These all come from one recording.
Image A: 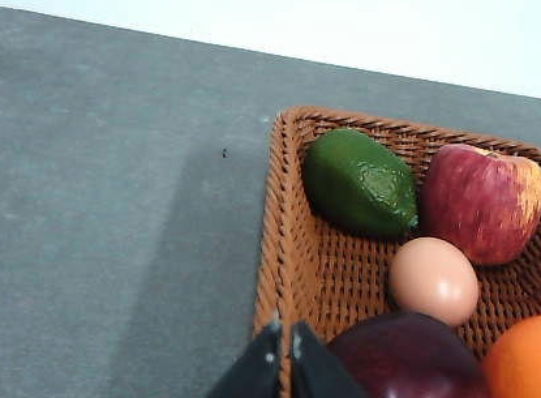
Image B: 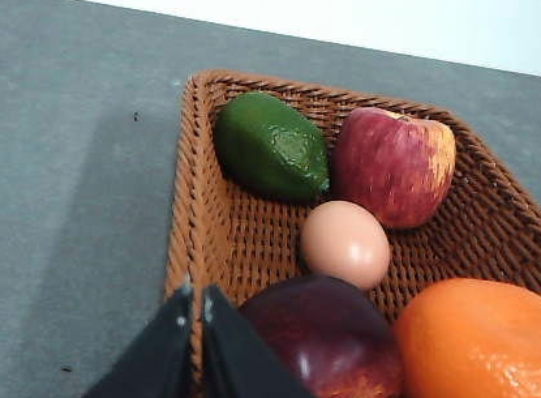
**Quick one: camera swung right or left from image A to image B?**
Right.

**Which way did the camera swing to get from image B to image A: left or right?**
Left.

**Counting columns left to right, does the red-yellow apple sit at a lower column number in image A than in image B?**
No.

